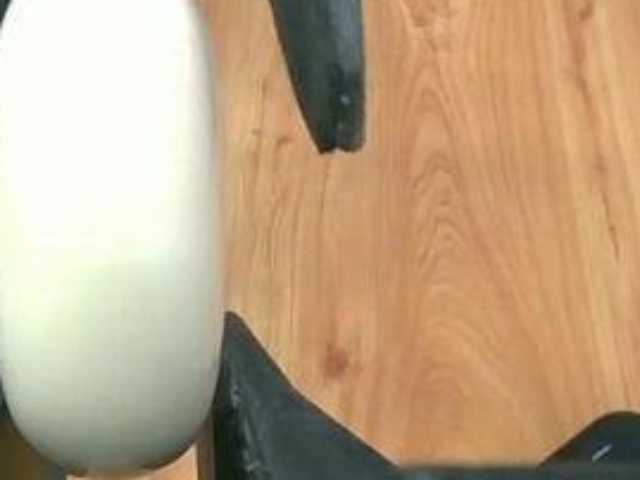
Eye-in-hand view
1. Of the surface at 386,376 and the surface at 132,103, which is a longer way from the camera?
The surface at 386,376
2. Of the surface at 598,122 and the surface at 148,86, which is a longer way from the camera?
The surface at 598,122
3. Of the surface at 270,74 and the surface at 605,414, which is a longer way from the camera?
The surface at 270,74
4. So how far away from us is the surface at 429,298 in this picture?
50.1 cm
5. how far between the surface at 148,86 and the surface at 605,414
40.3 cm
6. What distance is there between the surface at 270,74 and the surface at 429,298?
15.9 cm
